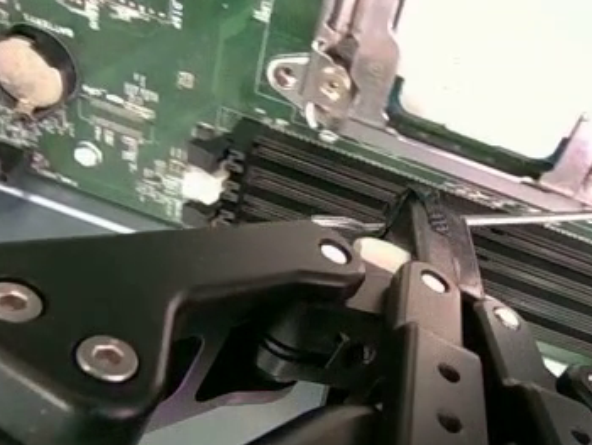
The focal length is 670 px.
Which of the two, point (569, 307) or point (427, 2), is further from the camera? point (569, 307)
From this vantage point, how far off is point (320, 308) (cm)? 11.0 centimetres
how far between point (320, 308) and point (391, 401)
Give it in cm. 2.7 centimetres
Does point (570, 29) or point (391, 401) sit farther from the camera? point (570, 29)
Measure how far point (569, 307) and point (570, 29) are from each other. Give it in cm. 8.6 centimetres
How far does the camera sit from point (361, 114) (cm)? 16.5 centimetres
